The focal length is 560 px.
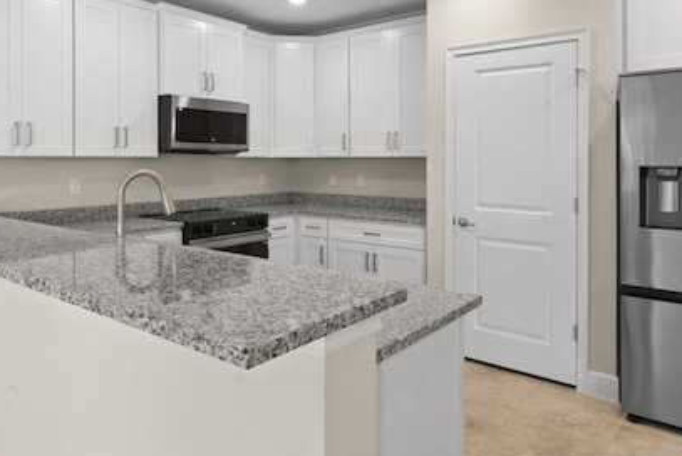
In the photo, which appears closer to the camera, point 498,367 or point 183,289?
point 183,289

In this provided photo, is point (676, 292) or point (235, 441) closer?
point (235, 441)

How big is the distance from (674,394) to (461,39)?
94.4 inches

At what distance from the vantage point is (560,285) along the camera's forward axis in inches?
133

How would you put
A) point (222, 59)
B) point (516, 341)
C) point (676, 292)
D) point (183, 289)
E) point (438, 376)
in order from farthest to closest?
point (222, 59) > point (516, 341) > point (676, 292) > point (438, 376) > point (183, 289)

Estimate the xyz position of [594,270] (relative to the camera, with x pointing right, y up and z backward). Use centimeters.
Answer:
(146, -24, -325)

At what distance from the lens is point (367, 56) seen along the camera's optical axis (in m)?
4.58

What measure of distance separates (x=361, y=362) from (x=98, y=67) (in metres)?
3.20

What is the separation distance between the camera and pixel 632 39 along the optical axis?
10.1 feet

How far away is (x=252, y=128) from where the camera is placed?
4.69 meters

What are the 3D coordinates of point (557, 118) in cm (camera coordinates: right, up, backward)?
(128, 65, -332)

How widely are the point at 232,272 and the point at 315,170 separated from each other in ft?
13.9

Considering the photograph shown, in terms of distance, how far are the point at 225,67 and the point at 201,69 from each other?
0.23 meters

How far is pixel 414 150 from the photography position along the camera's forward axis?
438cm

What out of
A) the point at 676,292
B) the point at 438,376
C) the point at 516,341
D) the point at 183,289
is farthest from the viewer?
the point at 516,341

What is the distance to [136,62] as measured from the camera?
372 cm

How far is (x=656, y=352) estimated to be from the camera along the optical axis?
2.86m

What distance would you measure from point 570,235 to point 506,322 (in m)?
0.70

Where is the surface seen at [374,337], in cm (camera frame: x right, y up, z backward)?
(6, -21, -108)

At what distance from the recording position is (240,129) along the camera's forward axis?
4.39 m

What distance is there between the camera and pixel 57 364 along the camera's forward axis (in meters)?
1.74

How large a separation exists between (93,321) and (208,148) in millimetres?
2714

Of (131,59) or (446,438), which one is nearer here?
(446,438)
